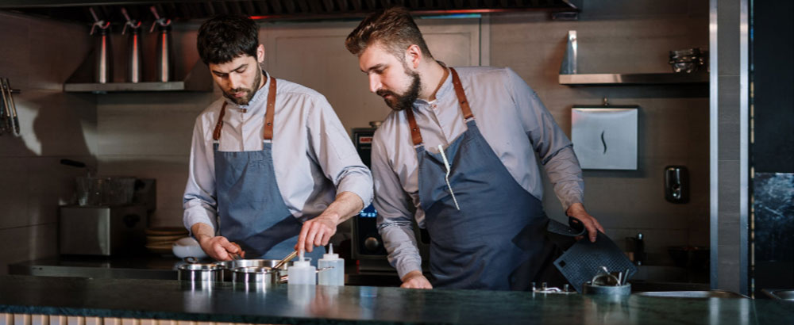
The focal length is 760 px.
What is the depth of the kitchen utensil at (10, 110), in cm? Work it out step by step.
Opposite edges: (7, 78), (7, 133)
Real size ≈ 26.2 cm
Size in pixels = 133 - 78 = 55 px
Depth = focal length × real size / size in pixels = 760 × 26.2 / 55 = 362.0 cm
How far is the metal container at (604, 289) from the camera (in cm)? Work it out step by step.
Opposite edges: (583, 289), (631, 289)
Real size ≈ 10.2 cm
Size in pixels = 631 - 583 = 48 px
Depth = focal length × real size / size in pixels = 760 × 10.2 / 48 = 161.5 cm
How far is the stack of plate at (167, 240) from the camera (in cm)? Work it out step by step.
Opposite edges: (145, 235), (188, 235)
Real size ≈ 21.8 cm
Size in pixels = 188 - 145 = 43 px
Depth = focal length × real size / size in pixels = 760 × 21.8 / 43 = 385.3 cm
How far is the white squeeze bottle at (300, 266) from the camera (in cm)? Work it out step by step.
Opposite edges: (302, 249), (302, 285)
Real size ≈ 8.3 cm
Size in pixels = 285 - 249 = 36 px
Depth = focal length × real size / size in pixels = 760 × 8.3 / 36 = 175.2 cm
